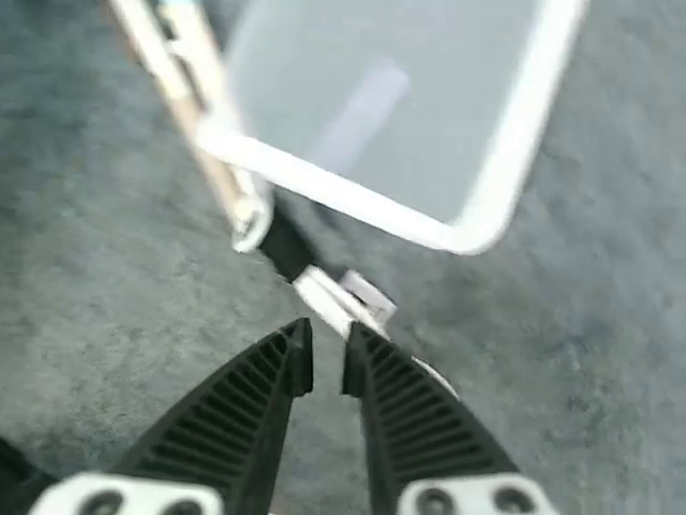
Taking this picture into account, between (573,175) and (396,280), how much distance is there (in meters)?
0.095

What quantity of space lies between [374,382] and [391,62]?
0.154 m

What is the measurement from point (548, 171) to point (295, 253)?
122 mm

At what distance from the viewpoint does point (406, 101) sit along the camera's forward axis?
0.214 m

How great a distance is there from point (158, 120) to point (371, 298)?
0.121 meters

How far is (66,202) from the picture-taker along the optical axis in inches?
8.20

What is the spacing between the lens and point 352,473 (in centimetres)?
23.1

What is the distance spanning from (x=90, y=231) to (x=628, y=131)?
0.246 m

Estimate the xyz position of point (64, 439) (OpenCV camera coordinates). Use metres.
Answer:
(-0.130, 0.081, 0.218)

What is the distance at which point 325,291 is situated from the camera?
0.213 meters

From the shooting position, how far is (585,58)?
0.717 feet

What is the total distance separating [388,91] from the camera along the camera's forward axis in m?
0.213

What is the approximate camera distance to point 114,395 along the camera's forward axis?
218 millimetres

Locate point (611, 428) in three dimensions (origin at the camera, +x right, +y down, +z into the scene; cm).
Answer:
(12.7, 8.3, 23.8)

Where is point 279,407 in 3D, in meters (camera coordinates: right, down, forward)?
(-0.016, 0.033, 0.107)

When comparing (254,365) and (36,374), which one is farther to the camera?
(36,374)

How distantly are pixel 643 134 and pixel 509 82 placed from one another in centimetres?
6.9

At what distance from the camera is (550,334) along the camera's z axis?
0.231 m

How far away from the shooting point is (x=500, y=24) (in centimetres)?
21.4

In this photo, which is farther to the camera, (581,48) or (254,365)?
(581,48)
